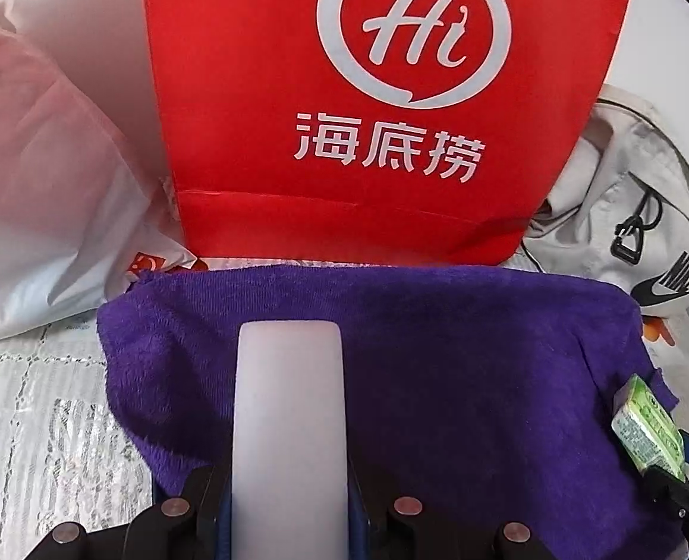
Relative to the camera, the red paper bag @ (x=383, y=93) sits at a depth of 15.1 centimetres.
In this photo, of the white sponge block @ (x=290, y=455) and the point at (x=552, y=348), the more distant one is the point at (x=552, y=348).
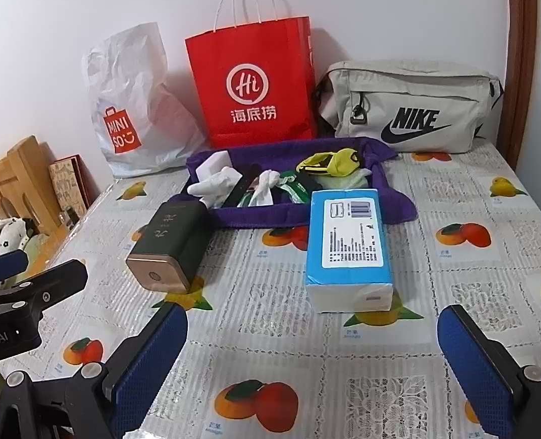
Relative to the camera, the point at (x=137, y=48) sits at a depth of 49.4 centimetres.
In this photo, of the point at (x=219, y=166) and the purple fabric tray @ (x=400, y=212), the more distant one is the point at (x=219, y=166).
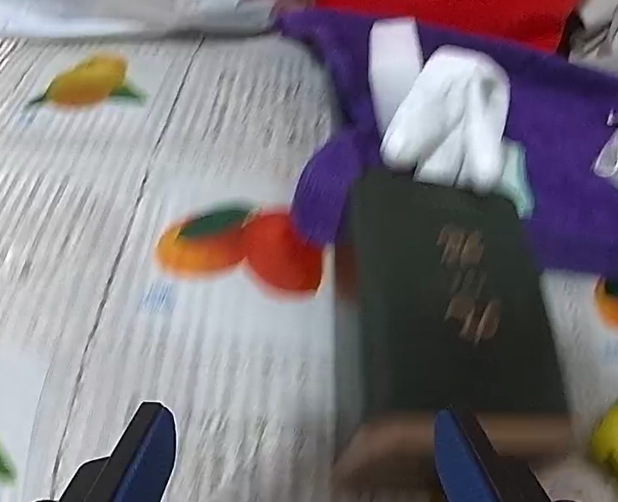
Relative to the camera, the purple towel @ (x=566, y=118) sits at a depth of 38.8 centimetres.
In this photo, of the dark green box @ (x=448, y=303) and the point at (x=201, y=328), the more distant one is the point at (x=201, y=328).
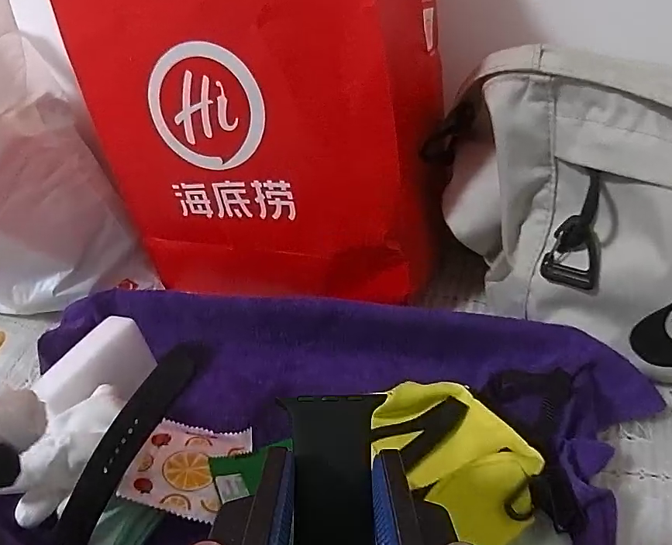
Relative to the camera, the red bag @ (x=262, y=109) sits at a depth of 25.7 centimetres.
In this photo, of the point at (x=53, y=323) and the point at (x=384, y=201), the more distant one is the point at (x=53, y=323).
